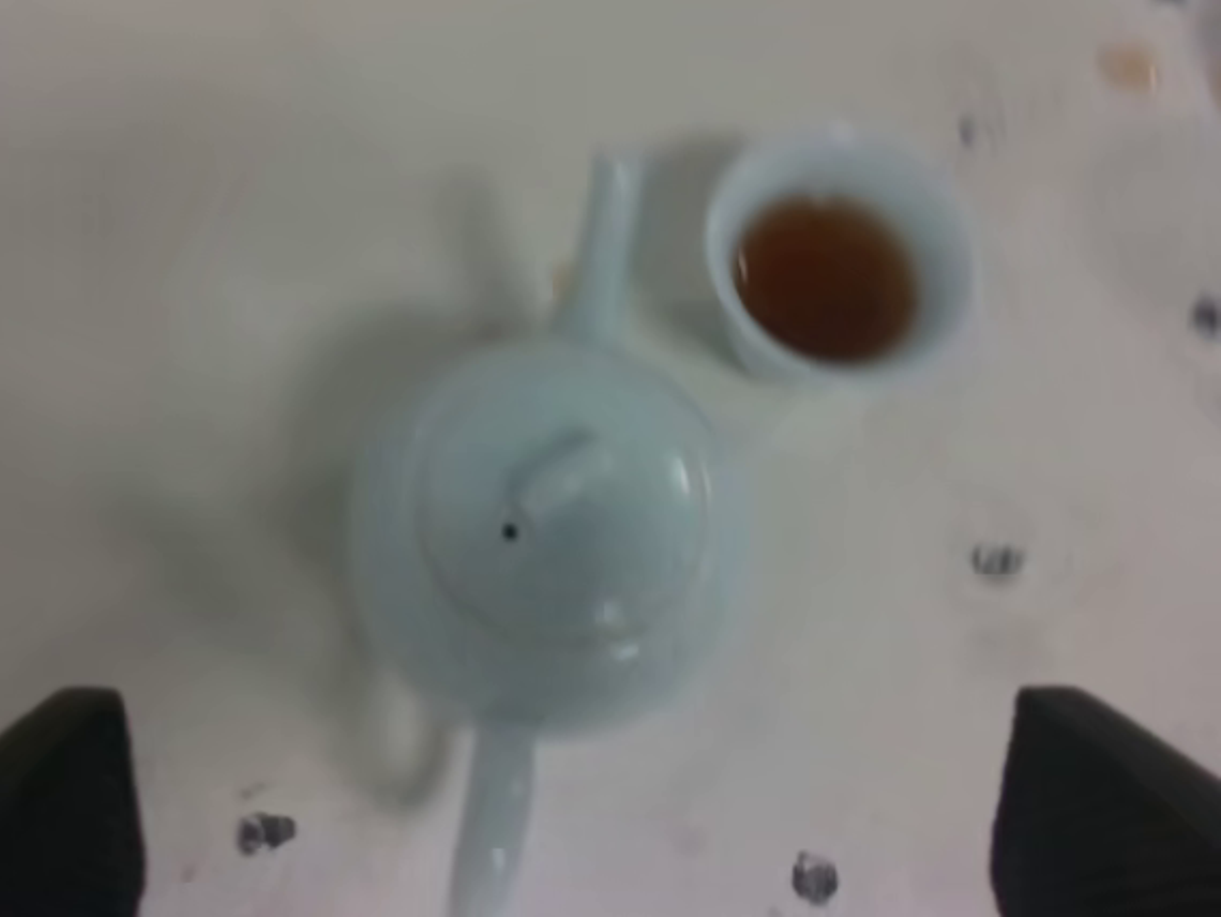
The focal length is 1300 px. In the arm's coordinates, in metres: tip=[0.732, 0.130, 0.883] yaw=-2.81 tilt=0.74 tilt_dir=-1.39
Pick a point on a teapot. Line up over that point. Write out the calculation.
Teapot: at (549, 534)
Spot straight below the gripper: (463, 792)
Gap right in the picture ≈ 0.007 m
Gap up in the picture ≈ 0.037 m
Picture right, in the arm's axes = (cos(yaw), sin(yaw)) = (cos(-2.81), sin(-2.81)) = (-0.946, -0.326)
Picture up, in the arm's axes = (-sin(yaw), cos(yaw)) = (0.326, -0.946)
Move = gap right × picture right + gap up × picture up = 0.007 × (-0.946, -0.326) + 0.037 × (0.326, -0.946) = (0.005, -0.037) m
Goal = tip + move = (0.732, 0.130) + (0.005, -0.037) = (0.737, 0.093) m
Distance to move = √(0.005² + (-0.037)²) = 0.037 m
Lined up already (within 0.02 m)? 0.037 ≥ 0.02, so no
